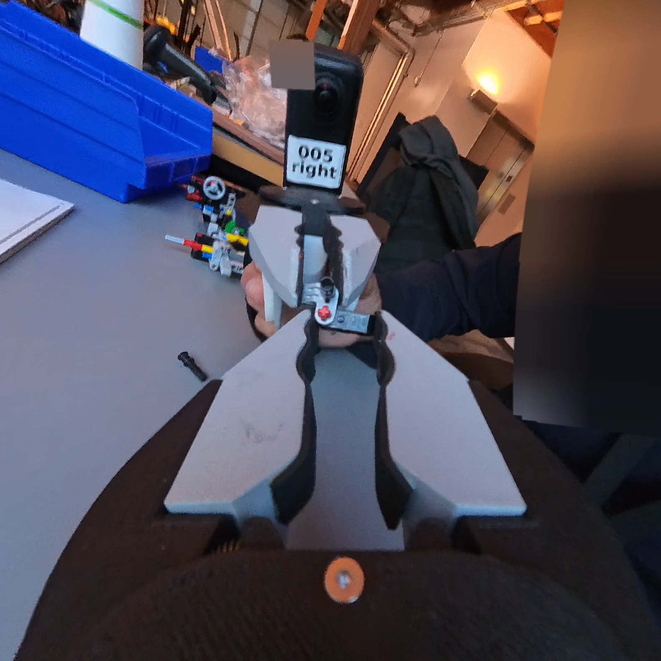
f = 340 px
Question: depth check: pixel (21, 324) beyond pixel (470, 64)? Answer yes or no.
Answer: No

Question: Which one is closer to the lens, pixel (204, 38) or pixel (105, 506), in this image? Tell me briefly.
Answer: Pixel (105, 506), I think.

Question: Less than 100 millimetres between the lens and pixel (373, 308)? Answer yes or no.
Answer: No

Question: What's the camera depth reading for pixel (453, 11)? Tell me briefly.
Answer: 5050 millimetres or so.

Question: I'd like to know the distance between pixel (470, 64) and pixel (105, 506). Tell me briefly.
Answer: That's roughly 6380 millimetres.

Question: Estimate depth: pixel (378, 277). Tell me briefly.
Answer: Estimated at 371 millimetres.

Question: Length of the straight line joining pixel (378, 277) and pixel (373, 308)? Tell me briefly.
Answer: It comes to 98 millimetres.

